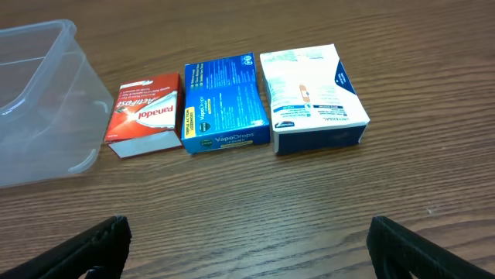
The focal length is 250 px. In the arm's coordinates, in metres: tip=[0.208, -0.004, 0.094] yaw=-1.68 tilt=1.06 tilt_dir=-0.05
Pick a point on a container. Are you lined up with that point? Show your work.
Container: pixel (56, 98)
Spot straight below the gripper: (262, 272)
Offset right in the image ≈ -0.172 m
Offset up in the image ≈ 0.127 m
Image right, in the arm's axes = (cos(yaw), sin(yaw)) = (cos(-1.68), sin(-1.68)) = (-0.109, -0.994)
Image up, in the arm's axes = (-sin(yaw), cos(yaw)) = (0.994, -0.109)
Move = offset right × image right + offset up × image up = -0.172 × (-0.109, -0.994) + 0.127 × (0.994, -0.109) = (0.145, 0.157) m
Target = tip + move = (0.208, -0.004) + (0.145, 0.157) = (0.353, 0.153) m
Distance to move = √(0.145² + 0.157²) = 0.214 m
Lined up (within 0.02 m)? 0.214 ≥ 0.02, so no
